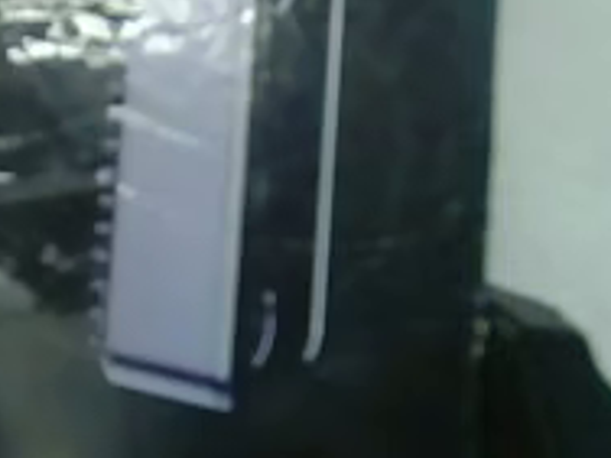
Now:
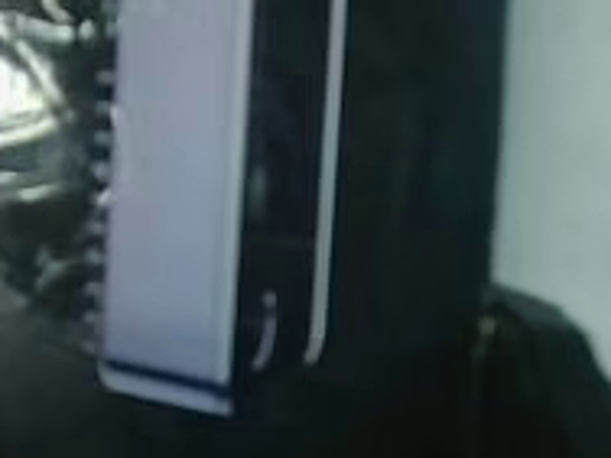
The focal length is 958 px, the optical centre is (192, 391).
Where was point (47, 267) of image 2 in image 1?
moved
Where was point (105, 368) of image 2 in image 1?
moved
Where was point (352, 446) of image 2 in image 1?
moved
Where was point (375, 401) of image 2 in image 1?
moved
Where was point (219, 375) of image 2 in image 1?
moved
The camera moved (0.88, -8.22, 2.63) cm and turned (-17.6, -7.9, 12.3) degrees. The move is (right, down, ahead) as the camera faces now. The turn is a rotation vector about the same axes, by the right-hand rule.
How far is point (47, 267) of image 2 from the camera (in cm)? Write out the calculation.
Same point in image 1: it moved, so can't triangulate
Depth ≈ 10.5 cm
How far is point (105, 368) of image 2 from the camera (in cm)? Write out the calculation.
Same point in image 1: it moved, so can't triangulate
Depth ≈ 10.5 cm
